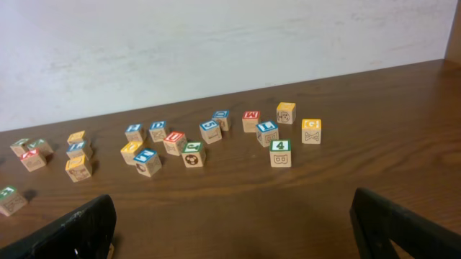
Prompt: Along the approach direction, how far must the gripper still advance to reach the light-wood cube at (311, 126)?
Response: 27.1 cm.

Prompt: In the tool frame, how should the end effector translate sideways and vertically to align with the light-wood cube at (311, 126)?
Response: Right 13.2 cm, down 8.2 cm.

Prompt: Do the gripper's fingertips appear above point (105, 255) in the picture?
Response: Yes.

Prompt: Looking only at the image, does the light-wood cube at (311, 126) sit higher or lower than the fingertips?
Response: Higher.

